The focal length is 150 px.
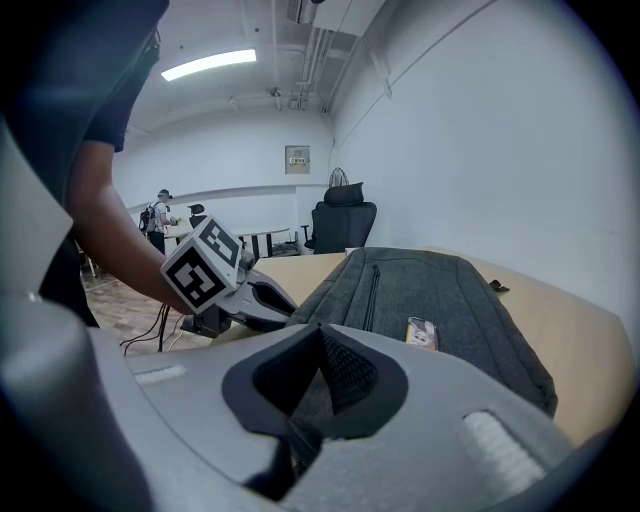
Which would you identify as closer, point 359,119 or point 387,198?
point 387,198

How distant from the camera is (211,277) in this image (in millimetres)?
125

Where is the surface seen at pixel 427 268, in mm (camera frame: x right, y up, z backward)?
(235, -42, -286)

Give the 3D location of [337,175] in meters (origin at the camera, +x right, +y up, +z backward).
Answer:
(0.177, 0.731, -1.406)

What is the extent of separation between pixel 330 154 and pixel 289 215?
131.5cm

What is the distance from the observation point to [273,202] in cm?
244.7

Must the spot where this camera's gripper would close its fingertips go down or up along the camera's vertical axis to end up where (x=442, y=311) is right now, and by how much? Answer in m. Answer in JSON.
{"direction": "down", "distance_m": 0.046}

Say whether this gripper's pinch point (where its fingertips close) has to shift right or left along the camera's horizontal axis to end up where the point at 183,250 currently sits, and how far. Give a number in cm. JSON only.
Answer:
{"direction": "left", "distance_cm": 12.1}

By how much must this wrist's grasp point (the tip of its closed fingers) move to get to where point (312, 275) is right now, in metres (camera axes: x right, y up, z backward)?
(-0.015, -0.029, -0.354)

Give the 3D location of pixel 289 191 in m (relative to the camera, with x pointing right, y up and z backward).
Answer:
(-0.514, 0.983, -2.454)

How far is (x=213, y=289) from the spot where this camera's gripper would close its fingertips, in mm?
101

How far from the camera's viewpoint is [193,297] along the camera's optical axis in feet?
0.412

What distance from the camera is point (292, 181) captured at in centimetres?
241.7

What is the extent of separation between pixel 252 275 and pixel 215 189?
108.07 inches

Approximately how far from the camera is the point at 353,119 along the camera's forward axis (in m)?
1.551

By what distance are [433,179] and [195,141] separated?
11.029 ft

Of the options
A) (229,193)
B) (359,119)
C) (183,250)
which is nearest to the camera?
(183,250)

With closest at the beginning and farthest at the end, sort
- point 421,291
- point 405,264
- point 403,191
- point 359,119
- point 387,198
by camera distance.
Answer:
point 421,291
point 405,264
point 403,191
point 387,198
point 359,119

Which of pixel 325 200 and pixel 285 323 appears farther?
pixel 325 200

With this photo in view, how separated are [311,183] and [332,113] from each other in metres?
1.386

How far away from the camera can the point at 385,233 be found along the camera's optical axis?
130.4 cm

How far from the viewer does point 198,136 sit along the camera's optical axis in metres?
1.813

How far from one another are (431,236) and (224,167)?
2919 millimetres

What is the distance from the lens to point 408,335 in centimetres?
16.7

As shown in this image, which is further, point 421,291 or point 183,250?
point 421,291

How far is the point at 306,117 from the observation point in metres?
2.163

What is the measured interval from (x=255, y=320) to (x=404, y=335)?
0.644 feet
